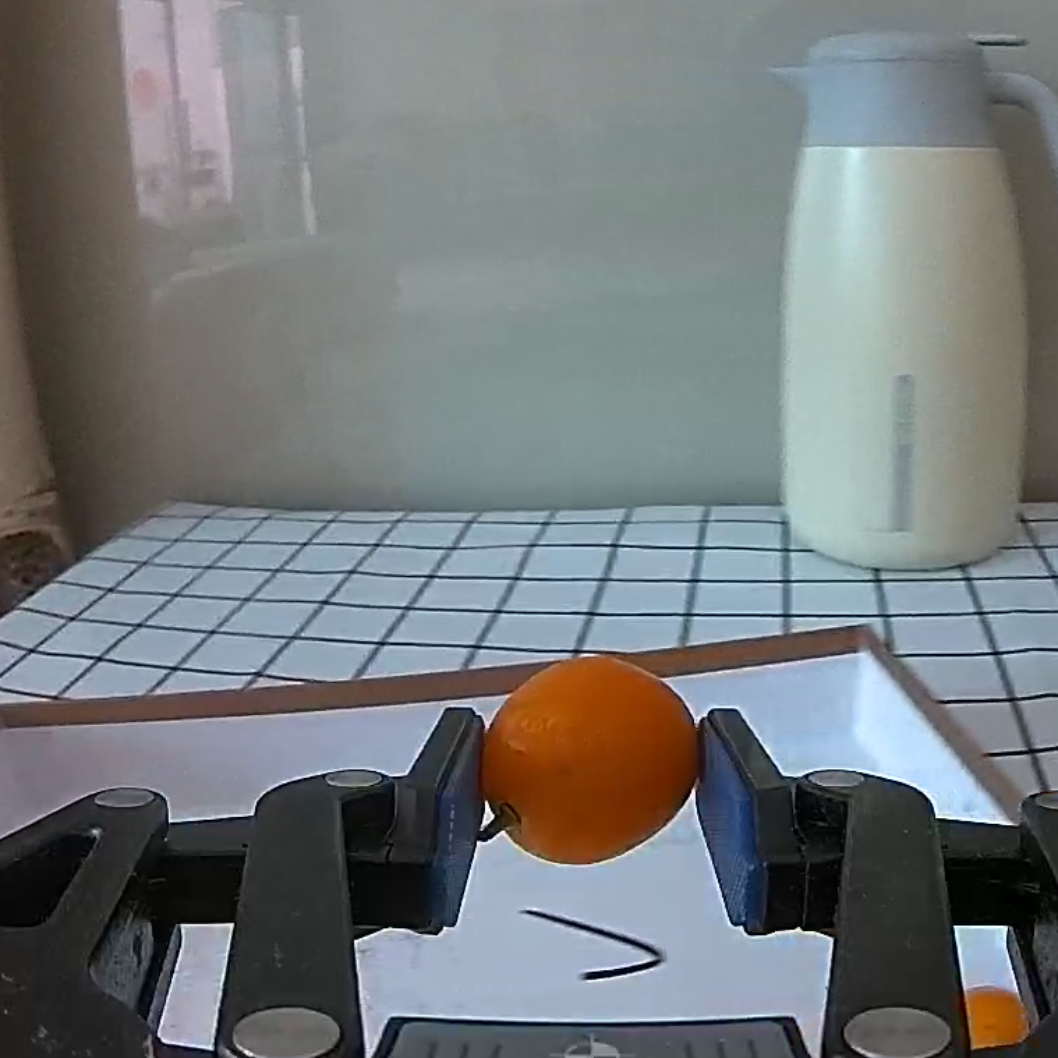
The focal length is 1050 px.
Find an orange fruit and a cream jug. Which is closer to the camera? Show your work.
Orange fruit: pixel (591, 759), depth ≈ 13.8 cm
Cream jug: pixel (902, 317), depth ≈ 48.8 cm
Depths: 13.8 < 48.8
Closer: orange fruit
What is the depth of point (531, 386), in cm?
65.6
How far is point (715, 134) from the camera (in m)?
0.59
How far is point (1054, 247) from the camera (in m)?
0.57
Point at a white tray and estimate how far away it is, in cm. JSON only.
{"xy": [888, 707], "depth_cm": 35.0}
